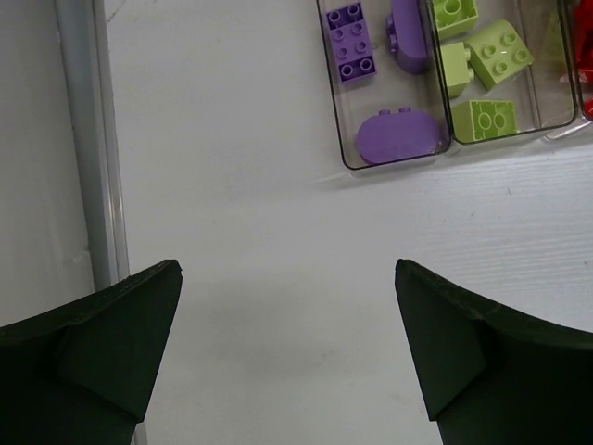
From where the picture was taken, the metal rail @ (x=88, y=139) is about 0.454 m away.
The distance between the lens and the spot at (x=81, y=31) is 0.462 m.
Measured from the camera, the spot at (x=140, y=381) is 0.115 m away.
